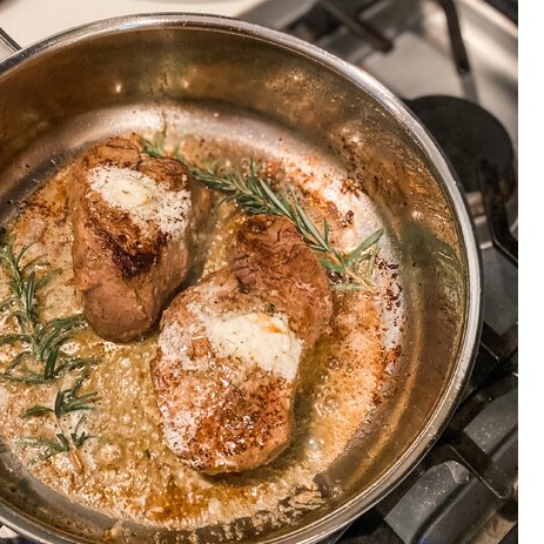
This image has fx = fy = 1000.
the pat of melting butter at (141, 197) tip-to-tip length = 5.2 cm.
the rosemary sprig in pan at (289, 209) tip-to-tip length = 13.1 cm.
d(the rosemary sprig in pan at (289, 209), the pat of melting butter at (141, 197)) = 8.2 cm.
